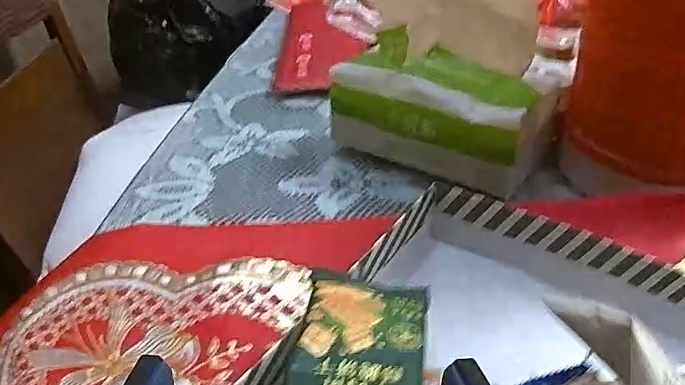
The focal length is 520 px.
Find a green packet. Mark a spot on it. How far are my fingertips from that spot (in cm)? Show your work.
Where the fingertips would meet: at (302, 380), depth ≈ 13.1 cm
Green packet: at (356, 365), depth ≈ 17.6 cm
Ahead = object depth − fingertip depth = 17.6 − 13.1 = 4.5 cm
Right of the fingertips ≈ 1.8 cm
Down from the fingertips ≈ 0.7 cm
Total distance = √(ahead² + right² + down²) = √(4.5² + 1.8² + 0.7²) = 4.9 cm
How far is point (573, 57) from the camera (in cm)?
34.1
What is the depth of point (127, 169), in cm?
66.8
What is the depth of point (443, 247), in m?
0.289
